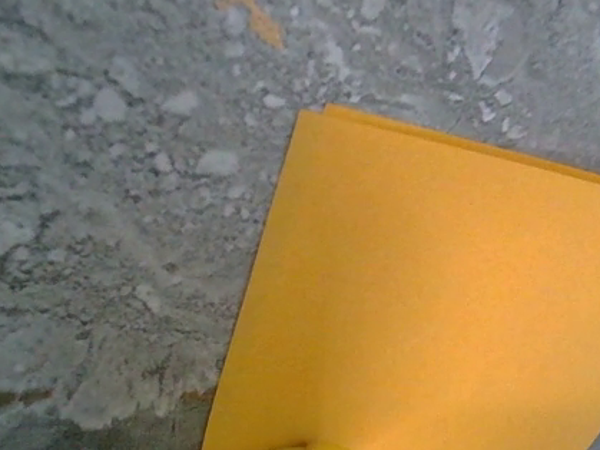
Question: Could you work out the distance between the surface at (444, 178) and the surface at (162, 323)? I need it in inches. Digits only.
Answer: 1.6

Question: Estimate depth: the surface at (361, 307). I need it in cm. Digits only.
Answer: 7.8

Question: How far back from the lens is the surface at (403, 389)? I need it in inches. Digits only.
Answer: 3.6

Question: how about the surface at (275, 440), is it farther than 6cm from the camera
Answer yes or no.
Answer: Yes.

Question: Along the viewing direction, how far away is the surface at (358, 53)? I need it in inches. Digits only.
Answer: 2.5

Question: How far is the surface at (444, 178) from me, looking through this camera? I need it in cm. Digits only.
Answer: 7.4

